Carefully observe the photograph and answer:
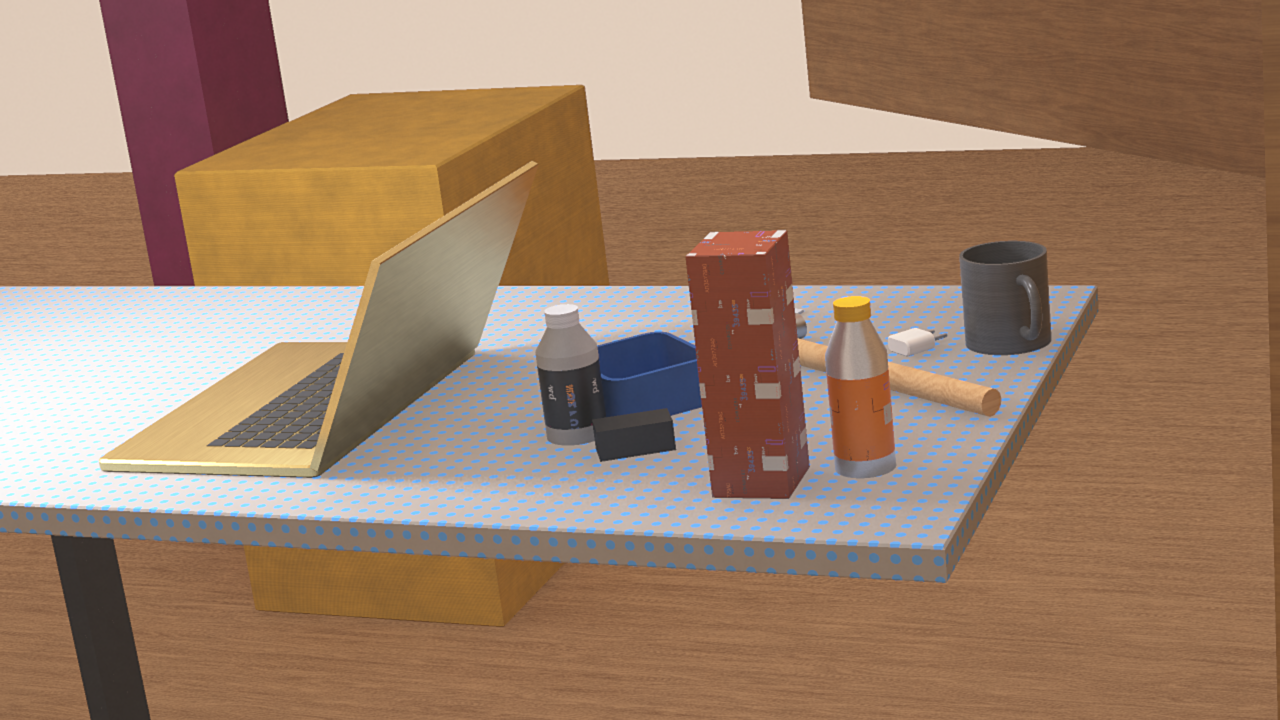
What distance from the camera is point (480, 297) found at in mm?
2087

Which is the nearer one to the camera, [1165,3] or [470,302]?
[470,302]

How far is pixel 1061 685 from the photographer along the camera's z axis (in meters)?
3.07

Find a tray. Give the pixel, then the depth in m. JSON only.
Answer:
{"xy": [652, 385], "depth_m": 1.894}

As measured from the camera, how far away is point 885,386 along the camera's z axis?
5.573ft

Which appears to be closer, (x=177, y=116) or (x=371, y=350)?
(x=371, y=350)

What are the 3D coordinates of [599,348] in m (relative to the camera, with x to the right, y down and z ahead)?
(-0.038, -0.011, 1.984)

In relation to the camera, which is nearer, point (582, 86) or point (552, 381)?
point (552, 381)

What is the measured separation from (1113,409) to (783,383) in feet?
8.47

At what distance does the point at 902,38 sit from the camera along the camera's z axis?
684.2 cm

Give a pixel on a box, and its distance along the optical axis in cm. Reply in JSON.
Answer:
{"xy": [748, 363], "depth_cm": 166.0}

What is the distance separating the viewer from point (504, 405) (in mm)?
1992

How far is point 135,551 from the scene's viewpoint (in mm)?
3995

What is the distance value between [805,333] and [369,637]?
5.355 ft

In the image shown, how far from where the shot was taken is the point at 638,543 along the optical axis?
166.0 centimetres

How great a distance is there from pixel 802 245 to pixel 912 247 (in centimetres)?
30.6

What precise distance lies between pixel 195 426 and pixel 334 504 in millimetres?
269

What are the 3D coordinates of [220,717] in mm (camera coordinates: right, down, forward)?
(-656, 559, 3283)

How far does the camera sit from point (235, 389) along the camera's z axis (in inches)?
82.56
